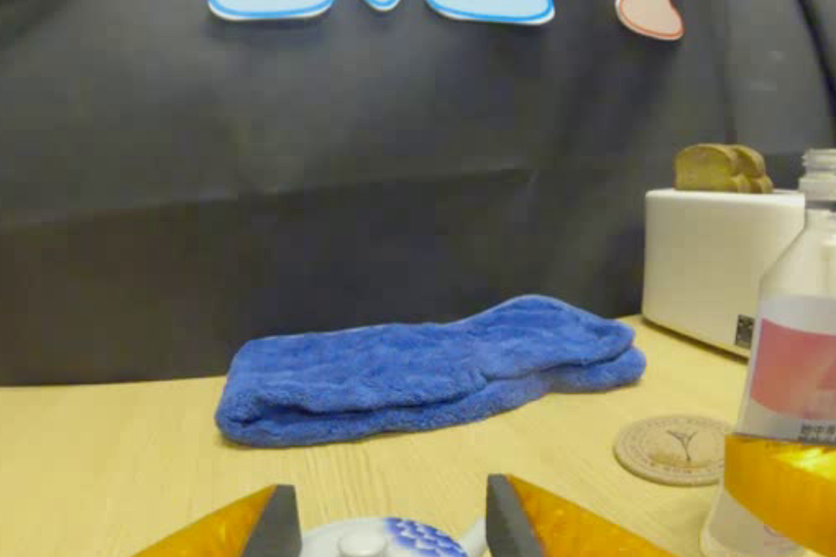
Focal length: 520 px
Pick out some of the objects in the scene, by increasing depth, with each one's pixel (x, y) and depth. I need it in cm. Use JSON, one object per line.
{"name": "round wooden coaster", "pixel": [687, 451], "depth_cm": 27.9}
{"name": "blue towel", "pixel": [362, 382], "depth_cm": 39.6}
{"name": "white toaster", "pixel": [707, 255], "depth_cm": 44.8}

